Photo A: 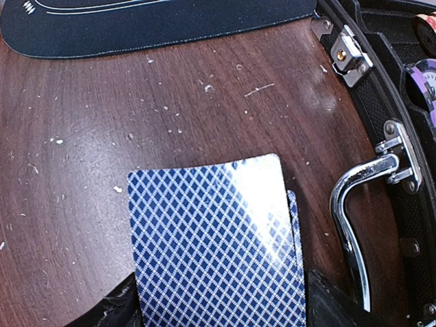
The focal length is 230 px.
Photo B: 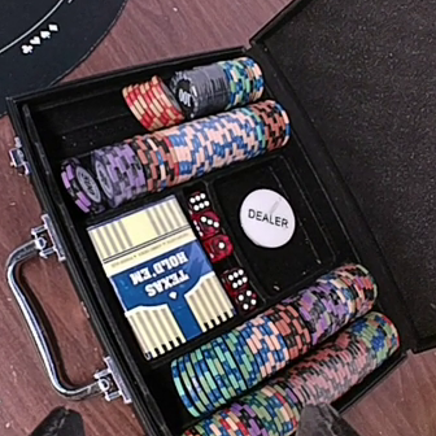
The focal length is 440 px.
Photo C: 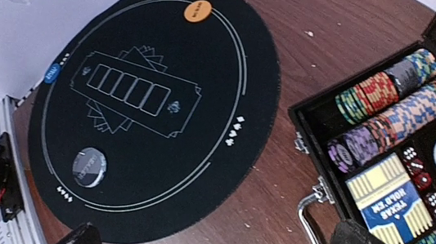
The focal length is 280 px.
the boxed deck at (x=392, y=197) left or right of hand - right
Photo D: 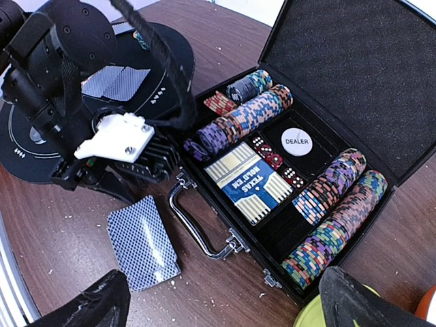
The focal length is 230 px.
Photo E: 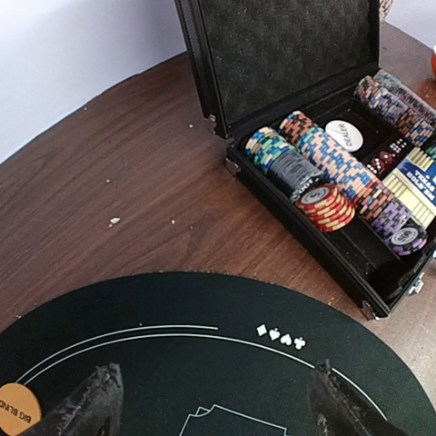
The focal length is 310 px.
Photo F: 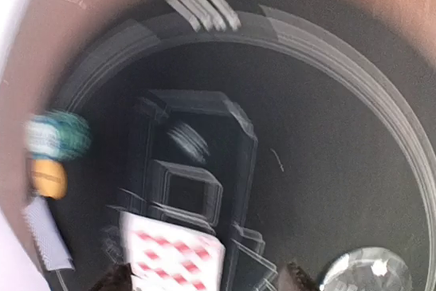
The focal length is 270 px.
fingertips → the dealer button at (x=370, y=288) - 13.0 cm
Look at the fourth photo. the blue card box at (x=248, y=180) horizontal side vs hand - right
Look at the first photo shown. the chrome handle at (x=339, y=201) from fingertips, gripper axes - right: 5.0 cm, up: 3.4 cm, forward: 1.5 cm
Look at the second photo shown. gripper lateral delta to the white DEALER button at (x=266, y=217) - right: 6.1 cm
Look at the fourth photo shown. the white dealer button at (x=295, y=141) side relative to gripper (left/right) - right
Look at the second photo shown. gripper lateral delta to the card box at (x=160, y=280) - left: 1.7 cm
